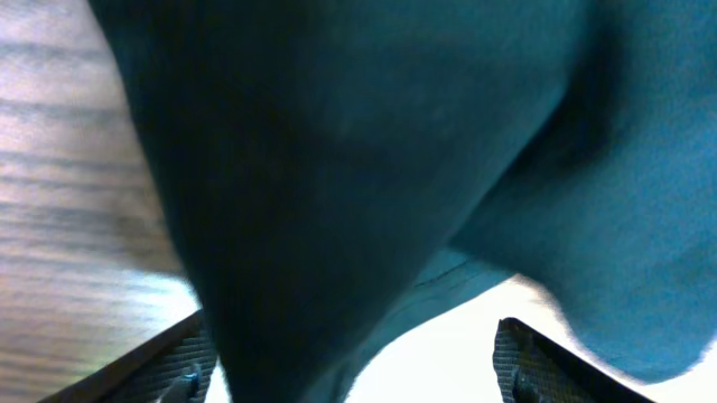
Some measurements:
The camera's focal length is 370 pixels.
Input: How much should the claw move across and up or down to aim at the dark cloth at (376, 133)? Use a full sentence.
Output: To point right at the dark cloth at (376, 133), I need to shift 5 millimeters right and 47 millimeters up.
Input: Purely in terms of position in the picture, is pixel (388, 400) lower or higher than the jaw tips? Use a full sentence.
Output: In the picture, pixel (388, 400) appears lower than the jaw tips.
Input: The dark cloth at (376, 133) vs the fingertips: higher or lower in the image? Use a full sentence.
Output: In the image, the dark cloth at (376, 133) appears higher than the fingertips.
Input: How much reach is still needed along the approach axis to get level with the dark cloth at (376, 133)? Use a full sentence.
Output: Counting only the direction the gripper points, the dark cloth at (376, 133) is ahead of the jaw tips by 22 millimeters.
